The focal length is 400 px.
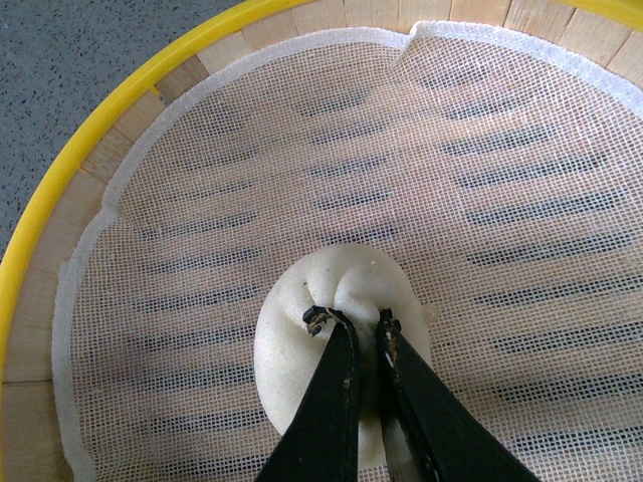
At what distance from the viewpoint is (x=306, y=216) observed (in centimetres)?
14.8

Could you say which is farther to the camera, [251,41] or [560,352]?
[251,41]

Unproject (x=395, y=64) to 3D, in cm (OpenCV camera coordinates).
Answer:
(2.8, -6.9, 15.1)

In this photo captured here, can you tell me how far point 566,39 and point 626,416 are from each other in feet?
0.378

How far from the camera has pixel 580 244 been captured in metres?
0.130

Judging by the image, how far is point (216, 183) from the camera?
155 mm

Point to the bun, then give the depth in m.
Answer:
[292, 342], 0.094 m

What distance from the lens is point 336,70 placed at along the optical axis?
6.03 inches

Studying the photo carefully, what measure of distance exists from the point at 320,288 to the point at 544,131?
104 mm

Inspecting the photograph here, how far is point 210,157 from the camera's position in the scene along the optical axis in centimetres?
15.5

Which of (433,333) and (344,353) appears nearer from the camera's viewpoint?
(344,353)

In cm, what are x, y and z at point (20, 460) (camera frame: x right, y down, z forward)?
(-8.2, 5.8, 10.9)

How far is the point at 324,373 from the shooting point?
0.074 meters

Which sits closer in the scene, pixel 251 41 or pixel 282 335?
pixel 282 335

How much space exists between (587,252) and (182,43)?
0.151 m

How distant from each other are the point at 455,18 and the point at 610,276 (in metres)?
0.099

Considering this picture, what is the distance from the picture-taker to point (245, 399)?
0.426 ft

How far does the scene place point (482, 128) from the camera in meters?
0.146
